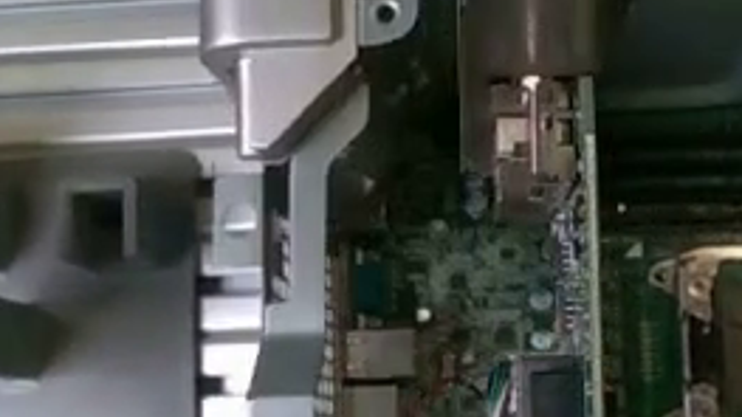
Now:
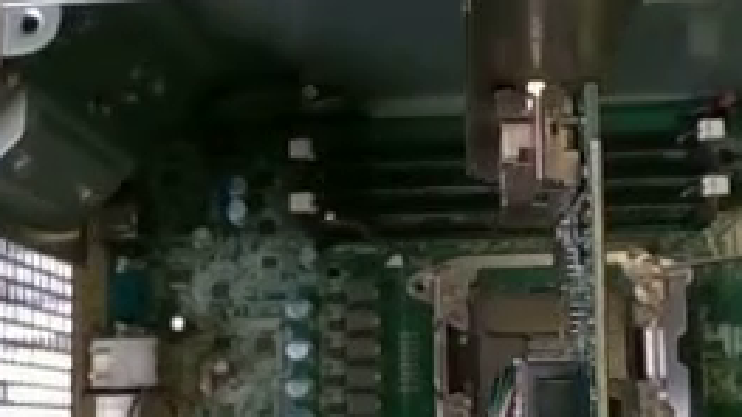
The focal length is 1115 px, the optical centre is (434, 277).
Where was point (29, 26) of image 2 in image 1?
[385, 16]
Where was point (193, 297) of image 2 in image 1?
[431, 288]
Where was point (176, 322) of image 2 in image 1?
[421, 313]
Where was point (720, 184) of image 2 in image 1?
out of view
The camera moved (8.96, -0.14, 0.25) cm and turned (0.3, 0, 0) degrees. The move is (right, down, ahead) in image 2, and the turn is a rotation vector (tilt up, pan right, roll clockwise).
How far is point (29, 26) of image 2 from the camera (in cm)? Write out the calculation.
Same point in image 1: (385, 16)
Lens distortion: small
Without the rotation = (385, 16) rotated by (-0.3, 0, 0) degrees = (385, 22)
Parallax in x = 385 - 29 = 356 px
Pixels from centre = 385 - 434 = -49 px
Depth = (focal length * move right - pixels from centre * move ahead) / parallax = (1115 * 8.96 - (-49) * 0.25) / 356 = (9990.4 - (-12.25)) / 356 = 10002.65 / 356 = 28.1 cm
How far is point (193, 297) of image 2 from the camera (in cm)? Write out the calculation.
Same point in image 1: (431, 288)
Lens distortion: small
Without the rotation = (431, 288) rotated by (-0.3, 0, 0) degrees = (431, 294)
Parallax in x = 431 - 193 = 238 px
Pixels from centre = 431 - 434 = -3 px
Depth = (focal length * move right - pixels from centre * move ahead) / parallax = (1115 * 8.96 - (-3) * 0.25) / 238 = (9990.4 - (-0.75)) / 238 = 9991.15 / 238 = 42.0 cm
